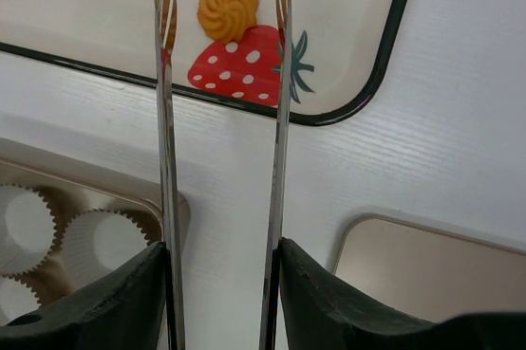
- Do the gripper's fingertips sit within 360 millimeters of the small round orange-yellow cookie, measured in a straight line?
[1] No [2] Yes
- 2
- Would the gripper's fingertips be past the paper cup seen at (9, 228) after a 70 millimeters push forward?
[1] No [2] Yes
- 1
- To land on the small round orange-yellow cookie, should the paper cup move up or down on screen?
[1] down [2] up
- 2
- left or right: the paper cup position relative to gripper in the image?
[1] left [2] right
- 1
